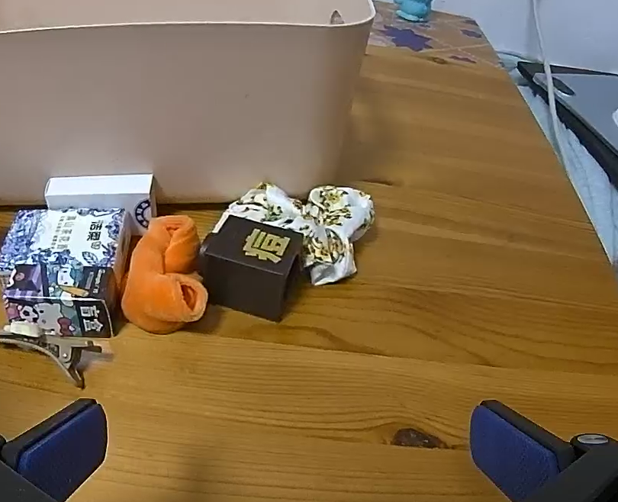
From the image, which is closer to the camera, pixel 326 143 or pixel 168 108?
pixel 168 108

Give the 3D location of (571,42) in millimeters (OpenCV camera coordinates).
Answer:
(389, -312, 745)

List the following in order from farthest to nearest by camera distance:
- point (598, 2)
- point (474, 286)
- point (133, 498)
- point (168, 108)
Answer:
1. point (598, 2)
2. point (474, 286)
3. point (168, 108)
4. point (133, 498)

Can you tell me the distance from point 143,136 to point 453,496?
225 millimetres

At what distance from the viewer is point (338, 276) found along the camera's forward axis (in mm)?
291

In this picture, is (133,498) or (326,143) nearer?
(133,498)

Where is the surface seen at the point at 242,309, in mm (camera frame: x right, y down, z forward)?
(-32, 28, 272)

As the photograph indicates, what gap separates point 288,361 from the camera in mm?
255

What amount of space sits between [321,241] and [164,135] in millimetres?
97

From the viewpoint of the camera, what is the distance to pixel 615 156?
0.569 m

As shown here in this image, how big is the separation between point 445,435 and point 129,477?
0.435 feet

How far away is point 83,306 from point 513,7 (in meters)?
0.722

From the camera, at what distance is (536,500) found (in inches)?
2.80

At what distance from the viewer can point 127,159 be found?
29.0cm

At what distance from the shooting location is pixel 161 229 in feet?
0.884

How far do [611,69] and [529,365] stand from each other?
2.301 feet

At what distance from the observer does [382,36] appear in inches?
24.10

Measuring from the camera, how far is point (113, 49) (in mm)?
244

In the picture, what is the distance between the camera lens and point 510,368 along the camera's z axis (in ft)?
0.871

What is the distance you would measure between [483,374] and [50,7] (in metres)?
0.411

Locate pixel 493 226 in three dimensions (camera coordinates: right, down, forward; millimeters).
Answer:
(118, -16, 354)

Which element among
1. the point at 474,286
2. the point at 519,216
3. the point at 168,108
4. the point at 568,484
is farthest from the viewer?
the point at 519,216

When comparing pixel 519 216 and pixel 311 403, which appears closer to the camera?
pixel 311 403
